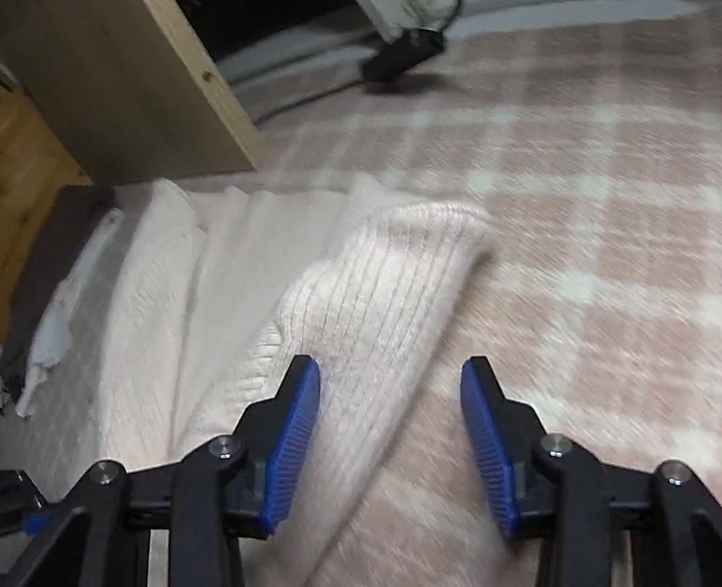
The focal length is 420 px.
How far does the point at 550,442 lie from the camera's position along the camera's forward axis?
76 mm

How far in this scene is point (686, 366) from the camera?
0.307ft

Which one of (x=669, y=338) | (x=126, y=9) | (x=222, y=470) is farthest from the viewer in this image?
(x=126, y=9)

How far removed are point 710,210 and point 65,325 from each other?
52.0 cm

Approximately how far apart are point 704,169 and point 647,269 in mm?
49

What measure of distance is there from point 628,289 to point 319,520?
0.400ft

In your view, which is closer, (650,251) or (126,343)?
(650,251)

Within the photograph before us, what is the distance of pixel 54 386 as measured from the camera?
0.353 meters

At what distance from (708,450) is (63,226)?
1.946ft

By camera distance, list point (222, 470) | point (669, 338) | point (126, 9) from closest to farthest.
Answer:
point (222, 470) → point (669, 338) → point (126, 9)

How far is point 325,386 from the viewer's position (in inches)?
5.19

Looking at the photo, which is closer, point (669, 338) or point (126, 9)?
point (669, 338)

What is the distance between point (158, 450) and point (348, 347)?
0.114 m

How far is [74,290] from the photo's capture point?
1.283ft

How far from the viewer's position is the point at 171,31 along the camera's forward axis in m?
0.202

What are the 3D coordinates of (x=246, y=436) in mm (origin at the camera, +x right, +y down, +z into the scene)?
(-26, 32, 88)

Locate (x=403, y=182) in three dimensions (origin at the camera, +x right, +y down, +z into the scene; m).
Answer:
(0.020, -0.052, 0.191)

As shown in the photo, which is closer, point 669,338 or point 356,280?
point 669,338

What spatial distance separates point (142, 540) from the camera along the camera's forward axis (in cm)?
7.0

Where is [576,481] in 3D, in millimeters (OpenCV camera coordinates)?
(39, 36, 65)

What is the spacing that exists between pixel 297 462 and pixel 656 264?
12.1cm

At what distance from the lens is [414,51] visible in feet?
0.673

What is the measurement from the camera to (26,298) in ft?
1.297
